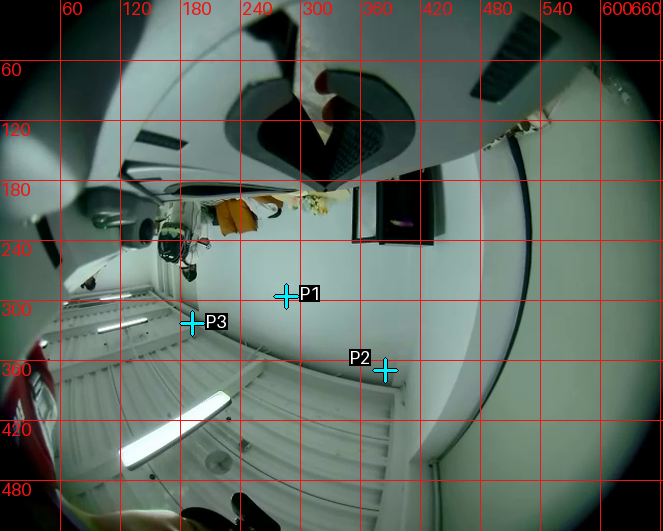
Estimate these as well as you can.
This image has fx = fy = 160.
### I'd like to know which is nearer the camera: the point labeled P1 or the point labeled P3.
The point labeled P1.

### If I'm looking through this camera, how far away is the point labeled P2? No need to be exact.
1.6 m.

